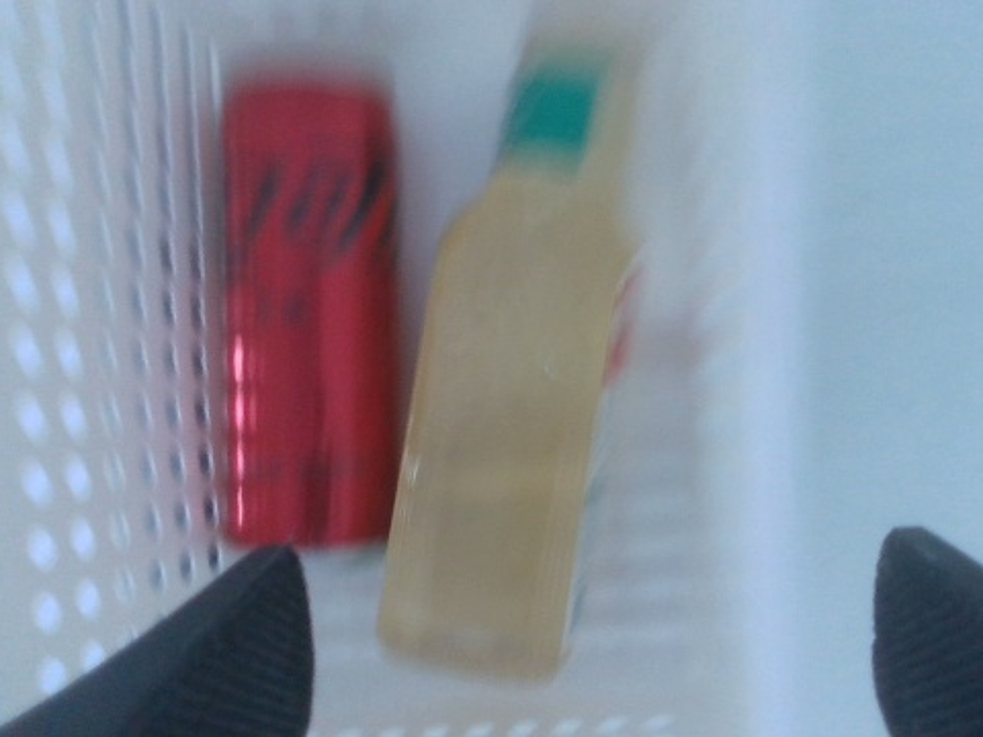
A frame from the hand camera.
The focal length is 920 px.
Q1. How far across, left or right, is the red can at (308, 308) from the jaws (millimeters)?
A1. 73 millimeters to the left.

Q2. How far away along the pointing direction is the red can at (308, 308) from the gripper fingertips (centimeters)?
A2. 14 centimeters.

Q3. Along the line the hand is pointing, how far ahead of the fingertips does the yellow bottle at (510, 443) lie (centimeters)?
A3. 11 centimeters.

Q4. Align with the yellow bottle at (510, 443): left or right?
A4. Left.

